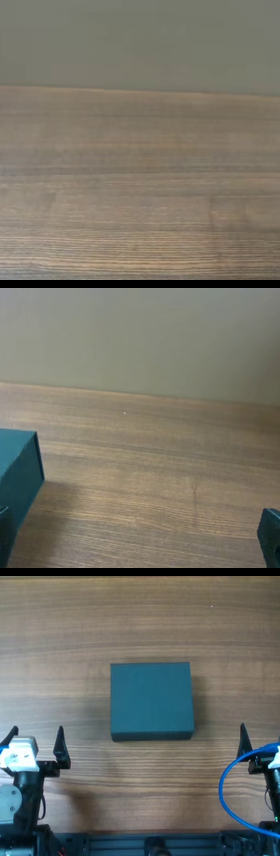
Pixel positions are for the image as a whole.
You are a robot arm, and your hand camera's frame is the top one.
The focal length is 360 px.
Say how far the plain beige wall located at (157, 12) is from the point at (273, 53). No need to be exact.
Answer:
The real-world distance between the plain beige wall located at (157, 12) and the point at (273, 53) is approximately 20 centimeters.
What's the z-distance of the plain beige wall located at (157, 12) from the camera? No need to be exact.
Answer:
The depth of the plain beige wall located at (157, 12) is 56 centimeters.
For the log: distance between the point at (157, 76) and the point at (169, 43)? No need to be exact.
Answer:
The point at (157, 76) and the point at (169, 43) sit about 6 centimeters from each other.
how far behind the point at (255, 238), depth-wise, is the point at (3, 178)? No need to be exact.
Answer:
The point at (3, 178) sits deeper in the scene than the point at (255, 238), by 7 centimeters.
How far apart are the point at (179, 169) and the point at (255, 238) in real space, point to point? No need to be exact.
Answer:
The distance of the point at (179, 169) from the point at (255, 238) is about 13 centimeters.
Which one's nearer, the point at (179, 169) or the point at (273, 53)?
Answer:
Between the point at (179, 169) and the point at (273, 53), the one more in the foreground is the point at (179, 169).
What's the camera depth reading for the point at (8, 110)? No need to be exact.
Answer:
From the viewpoint of this photo, the point at (8, 110) is 54 centimeters away.
